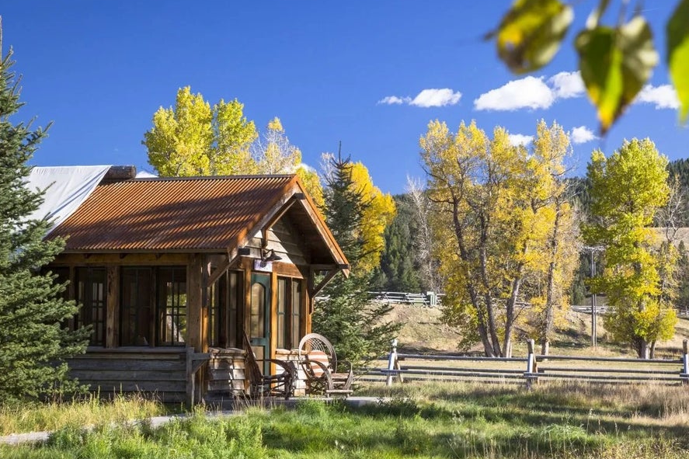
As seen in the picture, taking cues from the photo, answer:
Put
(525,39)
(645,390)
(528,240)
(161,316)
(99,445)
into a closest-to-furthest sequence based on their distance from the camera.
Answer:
(525,39) → (99,445) → (161,316) → (645,390) → (528,240)

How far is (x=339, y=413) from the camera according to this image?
1291cm

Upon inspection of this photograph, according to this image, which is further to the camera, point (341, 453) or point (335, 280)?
point (335, 280)

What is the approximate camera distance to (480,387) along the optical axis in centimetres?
2072

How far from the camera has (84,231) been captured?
49.0 ft

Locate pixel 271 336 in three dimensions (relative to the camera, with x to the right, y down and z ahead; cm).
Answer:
(-148, 217, 1644)

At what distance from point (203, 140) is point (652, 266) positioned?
1989 cm

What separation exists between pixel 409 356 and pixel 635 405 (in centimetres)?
1033

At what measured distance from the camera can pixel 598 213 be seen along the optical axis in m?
34.4

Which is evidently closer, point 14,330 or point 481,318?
point 14,330

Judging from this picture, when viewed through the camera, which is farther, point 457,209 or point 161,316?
point 457,209

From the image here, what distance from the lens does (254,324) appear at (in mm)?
16189

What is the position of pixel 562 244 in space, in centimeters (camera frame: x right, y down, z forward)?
(938, 63, 3442)

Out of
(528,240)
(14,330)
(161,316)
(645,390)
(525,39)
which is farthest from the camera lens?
(528,240)

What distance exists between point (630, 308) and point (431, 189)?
1017 centimetres

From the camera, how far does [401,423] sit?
38.6ft

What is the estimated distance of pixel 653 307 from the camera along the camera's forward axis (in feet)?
110

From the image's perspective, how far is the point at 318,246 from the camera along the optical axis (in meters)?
18.0

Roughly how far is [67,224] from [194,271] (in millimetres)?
2992

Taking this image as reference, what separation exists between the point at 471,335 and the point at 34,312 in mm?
24334

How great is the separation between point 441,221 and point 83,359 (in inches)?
855

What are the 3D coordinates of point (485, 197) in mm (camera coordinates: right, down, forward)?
(5831, -1313, 33233)

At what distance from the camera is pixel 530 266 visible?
32380mm
